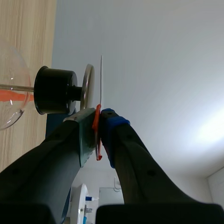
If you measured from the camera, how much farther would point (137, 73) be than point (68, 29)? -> 24.1 cm
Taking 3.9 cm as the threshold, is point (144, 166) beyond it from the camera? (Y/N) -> Y
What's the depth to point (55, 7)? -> 52.6 cm
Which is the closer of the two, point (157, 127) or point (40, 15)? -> Point (40, 15)
